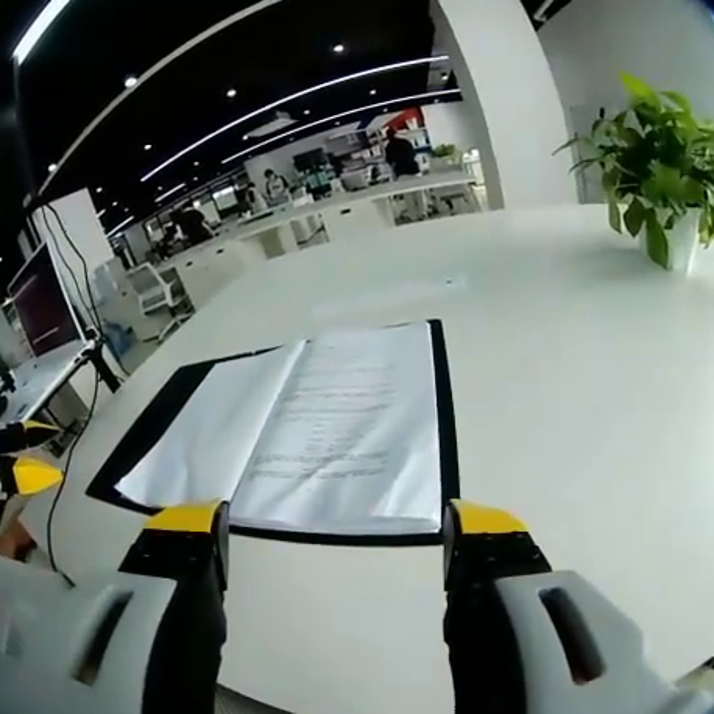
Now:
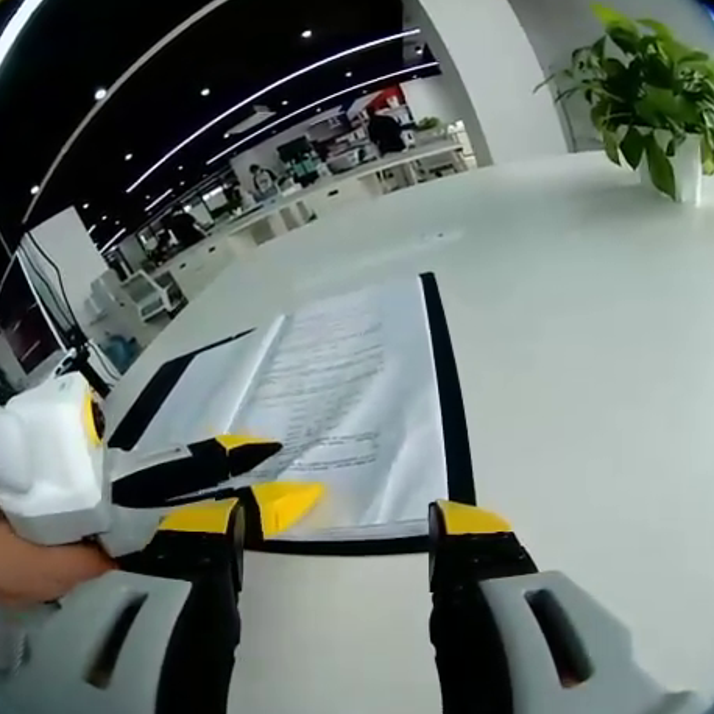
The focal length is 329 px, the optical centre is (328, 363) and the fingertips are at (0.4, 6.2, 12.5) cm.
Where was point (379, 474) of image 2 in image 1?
[386, 484]
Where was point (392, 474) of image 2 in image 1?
[397, 485]
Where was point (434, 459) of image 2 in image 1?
[431, 475]
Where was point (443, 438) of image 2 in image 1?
[439, 460]
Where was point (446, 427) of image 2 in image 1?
[442, 451]
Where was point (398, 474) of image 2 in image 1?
[401, 485]
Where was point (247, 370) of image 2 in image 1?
[272, 386]
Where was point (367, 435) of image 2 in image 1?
[378, 454]
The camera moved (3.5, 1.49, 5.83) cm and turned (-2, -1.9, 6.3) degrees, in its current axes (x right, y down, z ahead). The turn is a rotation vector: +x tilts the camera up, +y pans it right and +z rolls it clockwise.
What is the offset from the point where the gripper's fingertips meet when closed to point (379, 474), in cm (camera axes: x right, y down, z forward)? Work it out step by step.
In image 1: (386, 484)
Lens distortion: too large to triangulate
Estimated depth ≈ 18.0 cm
Right of the camera ≈ 2.9 cm
Down from the camera ≈ 6.4 cm
From the fingertips = (right, down, depth) - fingertips = (2.9, 6.4, 18.0) - (0.4, 6.2, 12.5) = (2.5, 0.2, 5.5) cm
Between the fingers? no
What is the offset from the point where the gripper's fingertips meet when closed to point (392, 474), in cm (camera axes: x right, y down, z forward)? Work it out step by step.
In image 1: (397, 485)
Lens distortion: too large to triangulate
Estimated depth ≈ 17.6 cm
Right of the camera ≈ 3.6 cm
Down from the camera ≈ 6.3 cm
From the fingertips = (right, down, depth) - fingertips = (3.6, 6.3, 17.6) - (0.4, 6.2, 12.5) = (3.2, 0.1, 5.1) cm
Between the fingers? no
